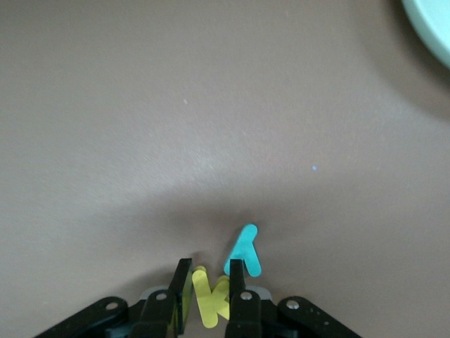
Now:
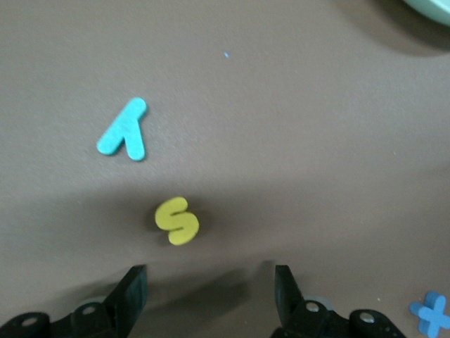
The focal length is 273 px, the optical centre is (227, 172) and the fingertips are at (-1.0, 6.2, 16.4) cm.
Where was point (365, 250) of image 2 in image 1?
out of view
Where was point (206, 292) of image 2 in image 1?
out of view
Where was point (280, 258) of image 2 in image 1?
out of view
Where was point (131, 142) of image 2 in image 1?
[250, 263]
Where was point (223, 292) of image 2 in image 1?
out of view
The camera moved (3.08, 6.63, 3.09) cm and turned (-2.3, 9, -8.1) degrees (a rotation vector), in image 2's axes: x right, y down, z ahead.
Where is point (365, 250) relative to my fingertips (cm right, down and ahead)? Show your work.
In image 1: out of view, so can't triangulate
Depth by eye: about 18.3 cm
Right of the camera: about 9.4 cm
Down from the camera: about 5.3 cm
From the fingertips = (right, down, depth) - fingertips = (9.4, 5.3, 18.3) - (-1.0, 6.2, 16.4) = (10.4, -0.9, 1.9) cm
Between the fingers? no
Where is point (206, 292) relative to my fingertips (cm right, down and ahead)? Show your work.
In image 1: out of view, so can't triangulate
Depth by eye: about 15.8 cm
Right of the camera = (x - centre x) * depth / focal length = (206 - 227) * 15.8 / 273 = -1.2 cm
Down from the camera = (y - centre y) * depth / focal length = (292 - 172) * 15.8 / 273 = 6.9 cm
From the fingertips = (right, down, depth) - fingertips = (-1.2, 6.9, 15.8) - (-1.0, 6.2, 16.4) = (-0.2, 0.7, -0.6) cm
Between the fingers? yes
